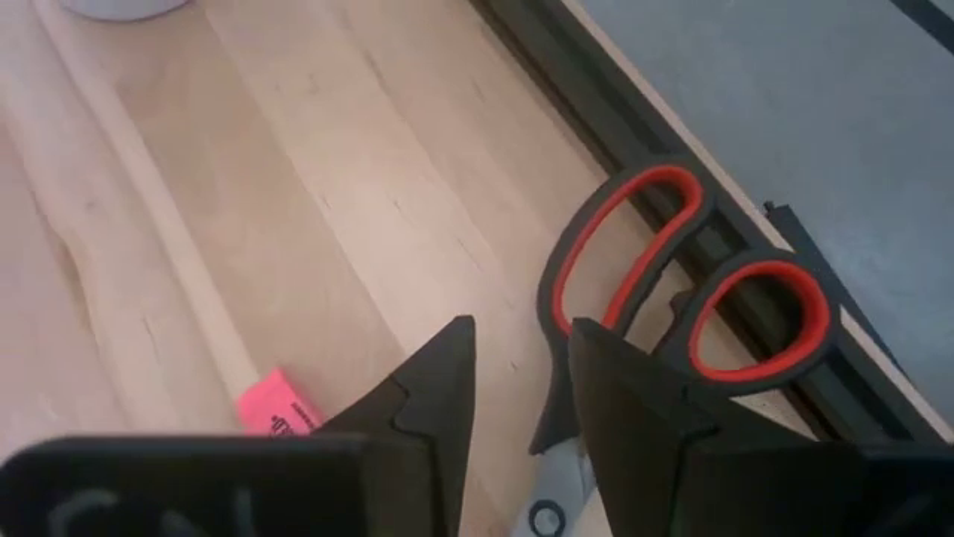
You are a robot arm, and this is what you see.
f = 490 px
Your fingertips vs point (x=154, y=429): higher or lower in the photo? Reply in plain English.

The fingertips are higher in the photo.

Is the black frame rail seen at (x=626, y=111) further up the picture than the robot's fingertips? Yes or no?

Yes.

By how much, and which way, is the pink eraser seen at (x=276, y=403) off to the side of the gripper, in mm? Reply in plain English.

For the fingers to line up with the pink eraser seen at (x=276, y=403), the hand should shift 77mm to the left.

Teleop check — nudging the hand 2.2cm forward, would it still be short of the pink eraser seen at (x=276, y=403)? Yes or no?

Yes.

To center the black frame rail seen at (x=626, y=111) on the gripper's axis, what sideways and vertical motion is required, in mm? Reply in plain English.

The in-plane displacement from the gripper axis to the black frame rail seen at (x=626, y=111) amounts to 42mm to the right and 47mm up.

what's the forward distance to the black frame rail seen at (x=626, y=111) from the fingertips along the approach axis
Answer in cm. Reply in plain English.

Projected onto the approach axis, the distance from the fingertips to the black frame rail seen at (x=626, y=111) comes to 8.2cm.

